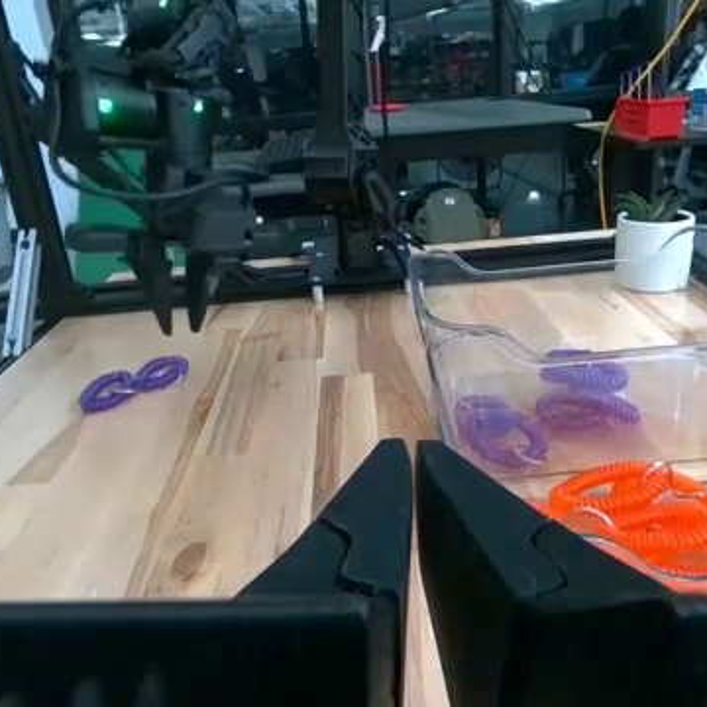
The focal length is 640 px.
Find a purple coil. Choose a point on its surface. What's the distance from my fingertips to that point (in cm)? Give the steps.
Where the fingertips would meet: pixel (417, 466), depth ≈ 10.9 cm
Purple coil: pixel (572, 411), depth ≈ 37.3 cm
Forward = object depth − fingertip depth = 37.3 − 10.9 = 26.4 cm
Right of the fingertips ≈ 11.6 cm
Down from the fingertips ≈ 1.3 cm
Distance = √(forward² + right² + down²) = √(26.4² + 11.6² + 1.3²) = 28.9 cm
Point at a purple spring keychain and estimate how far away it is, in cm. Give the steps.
Location: (165, 370)
Edges: (78, 403), (188, 360)
Apparent size = √((188 − 78)² + (403 − 360)²) = 118 px
Physical size ≈ 10.4 cm
Depth = focal length × physical size ÷ apparent size = 640 × 10.4 ÷ 118 = 56.4 cm
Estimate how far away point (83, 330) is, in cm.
70.2
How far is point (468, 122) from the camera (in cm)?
123.5
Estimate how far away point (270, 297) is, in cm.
75.5
